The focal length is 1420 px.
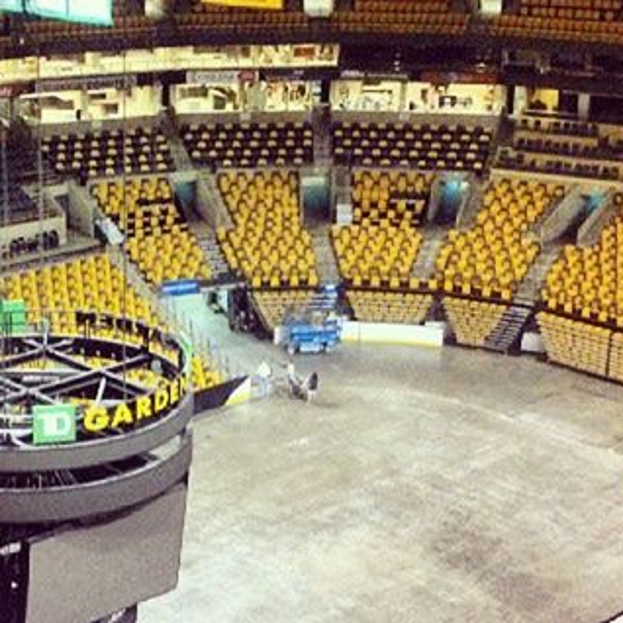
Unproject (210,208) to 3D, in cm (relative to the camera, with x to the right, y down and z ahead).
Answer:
(-274, -278, 3858)

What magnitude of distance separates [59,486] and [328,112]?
24.5 m

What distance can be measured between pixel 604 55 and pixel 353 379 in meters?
11.3

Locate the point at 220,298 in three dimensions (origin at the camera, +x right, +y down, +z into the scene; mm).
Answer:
(-2385, -329, 37123)

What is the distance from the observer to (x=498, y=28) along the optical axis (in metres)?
38.7

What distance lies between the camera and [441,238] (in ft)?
126

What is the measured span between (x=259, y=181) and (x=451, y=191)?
542 centimetres

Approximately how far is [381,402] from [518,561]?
8156 millimetres

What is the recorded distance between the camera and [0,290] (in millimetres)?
33197

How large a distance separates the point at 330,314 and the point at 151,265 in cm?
472

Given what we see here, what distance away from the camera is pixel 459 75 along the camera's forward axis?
1573 inches

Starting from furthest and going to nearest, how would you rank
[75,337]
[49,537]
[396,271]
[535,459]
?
[396,271] → [535,459] → [75,337] → [49,537]

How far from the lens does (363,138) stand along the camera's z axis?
41.0 meters

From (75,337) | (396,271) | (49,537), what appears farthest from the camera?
(396,271)

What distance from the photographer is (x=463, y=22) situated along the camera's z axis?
39200mm

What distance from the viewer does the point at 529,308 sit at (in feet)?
119

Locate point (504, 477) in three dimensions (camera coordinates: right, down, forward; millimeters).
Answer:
(3876, 3326, 28391)

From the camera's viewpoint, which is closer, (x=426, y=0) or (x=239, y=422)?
(x=239, y=422)

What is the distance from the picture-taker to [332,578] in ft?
79.2

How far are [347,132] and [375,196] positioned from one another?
2.64 m

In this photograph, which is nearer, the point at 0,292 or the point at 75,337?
the point at 75,337

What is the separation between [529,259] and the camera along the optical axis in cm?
3739
